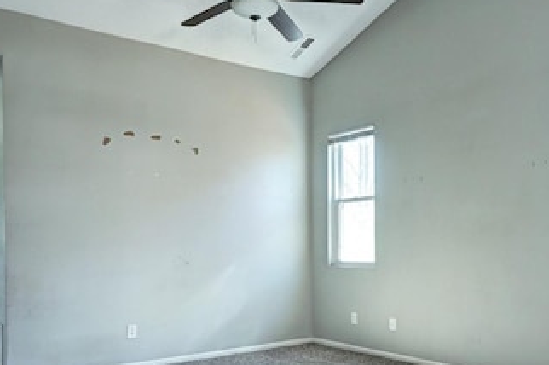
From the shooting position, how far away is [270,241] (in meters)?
6.04

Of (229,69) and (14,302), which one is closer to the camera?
(14,302)

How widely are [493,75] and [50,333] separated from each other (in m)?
4.16

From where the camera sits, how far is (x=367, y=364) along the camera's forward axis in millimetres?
4961

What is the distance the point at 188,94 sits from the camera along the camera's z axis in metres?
5.71

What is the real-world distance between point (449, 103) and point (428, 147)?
1.38 ft

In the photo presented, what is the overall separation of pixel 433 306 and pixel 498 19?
2429mm

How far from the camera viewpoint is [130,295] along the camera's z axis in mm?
5231

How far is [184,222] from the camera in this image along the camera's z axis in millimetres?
5571

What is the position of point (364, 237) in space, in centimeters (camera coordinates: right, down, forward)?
(92, 57, 569)

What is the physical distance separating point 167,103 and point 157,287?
67.6 inches

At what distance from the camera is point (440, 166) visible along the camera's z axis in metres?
4.79

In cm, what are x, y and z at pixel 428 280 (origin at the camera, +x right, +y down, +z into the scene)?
(137, 87, 482)

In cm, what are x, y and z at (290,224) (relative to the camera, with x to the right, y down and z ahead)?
(19, 46, 619)

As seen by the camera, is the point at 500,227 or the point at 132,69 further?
the point at 132,69

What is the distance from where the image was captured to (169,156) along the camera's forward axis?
18.2ft

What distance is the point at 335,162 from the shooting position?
610 cm

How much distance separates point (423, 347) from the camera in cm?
484

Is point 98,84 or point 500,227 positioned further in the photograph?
point 98,84

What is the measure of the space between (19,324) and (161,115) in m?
2.15

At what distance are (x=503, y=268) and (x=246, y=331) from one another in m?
2.75
